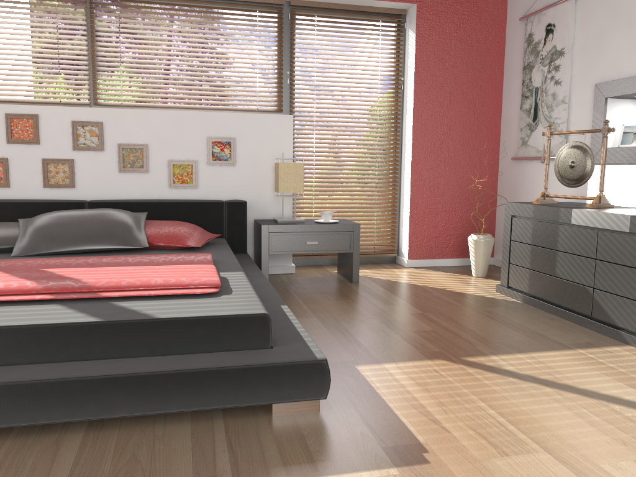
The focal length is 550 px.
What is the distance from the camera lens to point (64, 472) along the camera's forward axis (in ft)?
4.76

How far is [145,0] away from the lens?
4.08 m

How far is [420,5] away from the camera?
434 cm

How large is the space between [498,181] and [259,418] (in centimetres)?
355

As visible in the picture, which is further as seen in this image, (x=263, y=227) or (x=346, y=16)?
(x=346, y=16)

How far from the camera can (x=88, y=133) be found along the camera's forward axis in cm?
380

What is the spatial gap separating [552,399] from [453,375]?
1.21 feet

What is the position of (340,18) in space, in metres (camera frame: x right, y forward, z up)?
(0.18, 4.38, 1.74)

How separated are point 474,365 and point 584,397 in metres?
0.44

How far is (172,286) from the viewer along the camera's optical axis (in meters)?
2.15

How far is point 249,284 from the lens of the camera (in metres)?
2.35

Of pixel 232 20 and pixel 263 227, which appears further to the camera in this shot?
pixel 232 20

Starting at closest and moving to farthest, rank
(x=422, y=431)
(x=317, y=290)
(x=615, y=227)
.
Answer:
(x=422, y=431) → (x=615, y=227) → (x=317, y=290)

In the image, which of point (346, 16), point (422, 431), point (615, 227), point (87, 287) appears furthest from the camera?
point (346, 16)

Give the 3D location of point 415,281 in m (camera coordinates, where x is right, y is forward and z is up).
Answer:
(0.71, 4.02, -0.31)

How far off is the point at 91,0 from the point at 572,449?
13.5 feet

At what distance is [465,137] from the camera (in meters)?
4.57

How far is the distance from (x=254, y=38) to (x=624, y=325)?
325 centimetres

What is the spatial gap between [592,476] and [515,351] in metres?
1.02

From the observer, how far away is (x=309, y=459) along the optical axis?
1.54 meters

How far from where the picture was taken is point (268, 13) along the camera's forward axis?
14.1 ft

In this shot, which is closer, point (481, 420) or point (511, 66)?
point (481, 420)

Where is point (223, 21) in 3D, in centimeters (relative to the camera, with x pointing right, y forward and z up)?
(-72, 423, 167)
